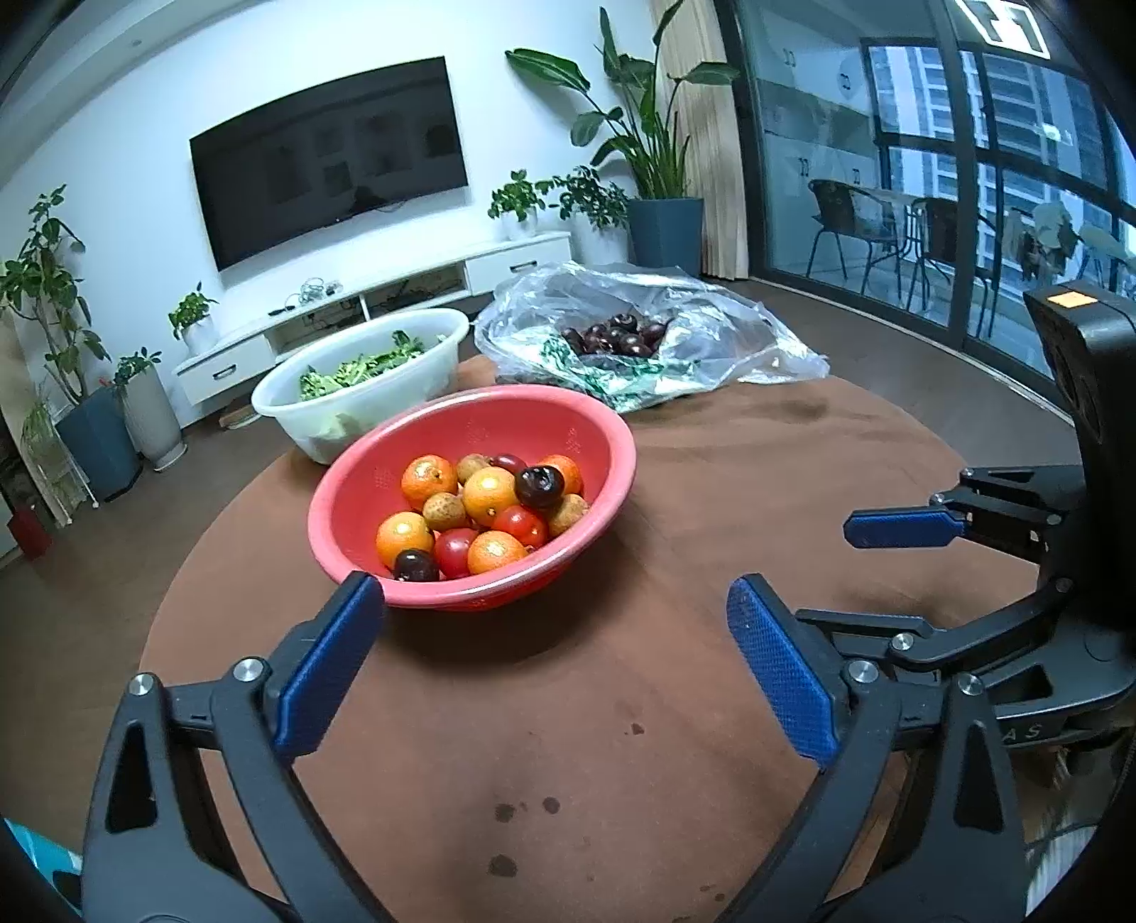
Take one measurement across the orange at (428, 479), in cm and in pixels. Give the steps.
Actual size ~ 3.8 cm
Edge pixels: (402, 492), (453, 467)
Size in pixels = sqrt((453 - 402)**2 + (492 - 467)**2) = 57 px
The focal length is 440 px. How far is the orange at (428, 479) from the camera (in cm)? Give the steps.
Depth = focal length * actual size / size in pixels = 440 * 3.8 / 57 = 29.3 cm
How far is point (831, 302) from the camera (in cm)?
207.0
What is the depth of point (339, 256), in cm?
194.8
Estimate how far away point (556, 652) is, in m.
0.197
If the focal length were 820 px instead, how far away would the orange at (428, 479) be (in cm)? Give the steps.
Depth = focal length * actual size / size in pixels = 820 * 3.8 / 57 = 54.7 cm
